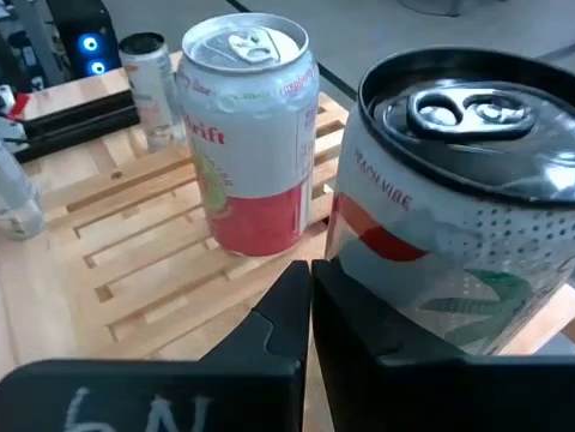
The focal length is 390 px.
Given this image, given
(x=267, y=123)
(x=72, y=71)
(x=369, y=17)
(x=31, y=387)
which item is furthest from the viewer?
(x=369, y=17)

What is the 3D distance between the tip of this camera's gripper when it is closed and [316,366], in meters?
0.11

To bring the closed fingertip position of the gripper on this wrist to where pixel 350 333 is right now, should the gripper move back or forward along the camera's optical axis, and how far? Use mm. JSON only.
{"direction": "back", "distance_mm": 41}

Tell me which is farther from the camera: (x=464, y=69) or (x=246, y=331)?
(x=464, y=69)

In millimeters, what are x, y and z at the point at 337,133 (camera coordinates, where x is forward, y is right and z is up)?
(322, 41, 68)

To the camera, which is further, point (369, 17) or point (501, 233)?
point (369, 17)

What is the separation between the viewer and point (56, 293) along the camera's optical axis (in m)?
0.41

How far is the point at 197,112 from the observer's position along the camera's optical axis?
6.41 inches

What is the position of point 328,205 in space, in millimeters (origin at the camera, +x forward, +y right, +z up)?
(268, 28, 7)

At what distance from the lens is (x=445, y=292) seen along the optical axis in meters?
0.09

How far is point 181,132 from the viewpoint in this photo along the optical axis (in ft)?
1.77

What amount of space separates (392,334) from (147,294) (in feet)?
0.61

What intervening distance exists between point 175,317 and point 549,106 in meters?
0.19

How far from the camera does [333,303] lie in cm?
8.0

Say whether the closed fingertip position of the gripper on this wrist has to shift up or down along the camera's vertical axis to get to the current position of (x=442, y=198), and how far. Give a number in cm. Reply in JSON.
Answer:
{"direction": "up", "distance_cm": 2.1}

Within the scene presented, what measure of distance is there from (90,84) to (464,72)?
0.72m

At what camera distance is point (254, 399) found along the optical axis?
0.04 metres

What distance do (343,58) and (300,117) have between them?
2478mm

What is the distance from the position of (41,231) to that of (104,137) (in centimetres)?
18.6

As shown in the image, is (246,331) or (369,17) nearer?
(246,331)

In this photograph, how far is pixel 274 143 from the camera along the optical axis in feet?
0.56

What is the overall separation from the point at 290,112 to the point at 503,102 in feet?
0.29

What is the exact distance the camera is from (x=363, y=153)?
3.39 inches

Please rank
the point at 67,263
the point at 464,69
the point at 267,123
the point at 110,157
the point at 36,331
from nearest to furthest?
the point at 464,69 → the point at 267,123 → the point at 67,263 → the point at 36,331 → the point at 110,157

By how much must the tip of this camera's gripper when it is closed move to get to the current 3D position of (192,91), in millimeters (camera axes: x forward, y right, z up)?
(50, -48, 69)

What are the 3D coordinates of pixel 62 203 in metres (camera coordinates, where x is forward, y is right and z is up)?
(0.269, -0.158, 0.009)

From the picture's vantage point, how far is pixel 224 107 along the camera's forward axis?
156 millimetres
